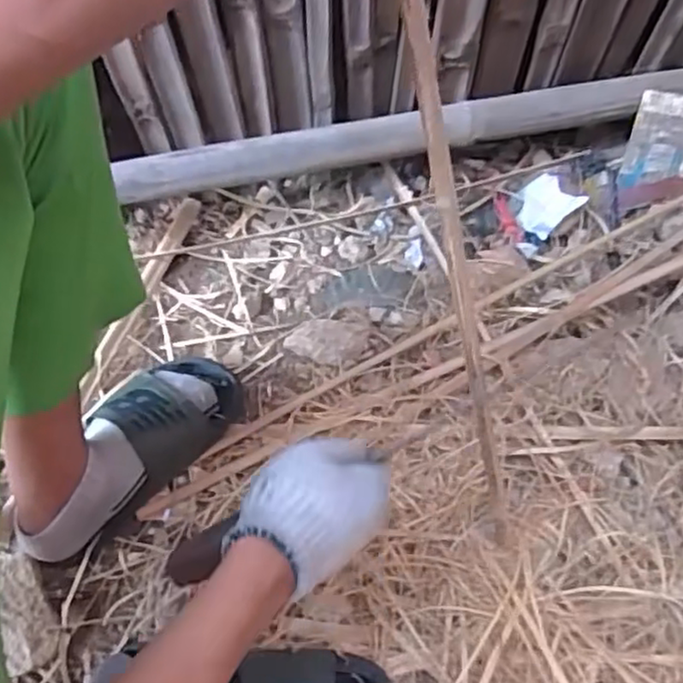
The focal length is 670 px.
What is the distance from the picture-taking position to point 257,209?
33.59 inches

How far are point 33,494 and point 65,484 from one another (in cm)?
3.1

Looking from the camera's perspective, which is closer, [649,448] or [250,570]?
[250,570]

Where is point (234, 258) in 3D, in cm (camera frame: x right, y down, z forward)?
(-13.3, -9.7, 83.8)

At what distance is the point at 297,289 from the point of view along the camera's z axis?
821 millimetres

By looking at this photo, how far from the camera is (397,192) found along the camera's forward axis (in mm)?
834

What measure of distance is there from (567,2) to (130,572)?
2.387 ft

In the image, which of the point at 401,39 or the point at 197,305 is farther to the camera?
the point at 197,305

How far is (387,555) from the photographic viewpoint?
2.094ft

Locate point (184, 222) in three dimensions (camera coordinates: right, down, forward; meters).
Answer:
(-0.197, -0.142, 0.857)

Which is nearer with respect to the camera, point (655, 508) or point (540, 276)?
point (655, 508)

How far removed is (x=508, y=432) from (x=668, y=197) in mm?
340

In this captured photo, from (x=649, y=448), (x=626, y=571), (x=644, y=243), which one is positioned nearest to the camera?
(x=626, y=571)

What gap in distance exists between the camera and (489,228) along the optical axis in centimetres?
84.6

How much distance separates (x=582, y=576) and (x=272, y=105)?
0.583m

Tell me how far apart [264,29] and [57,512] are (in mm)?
508

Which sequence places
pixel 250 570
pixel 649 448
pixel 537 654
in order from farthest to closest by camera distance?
pixel 649 448
pixel 537 654
pixel 250 570

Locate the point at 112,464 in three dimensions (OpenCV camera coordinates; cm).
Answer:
(-22.5, 12.2, 63.8)

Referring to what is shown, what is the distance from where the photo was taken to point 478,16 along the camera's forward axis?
2.358ft

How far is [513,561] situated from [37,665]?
1.610 feet

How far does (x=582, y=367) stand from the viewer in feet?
2.442

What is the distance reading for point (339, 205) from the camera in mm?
859

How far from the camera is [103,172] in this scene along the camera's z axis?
1.764 feet
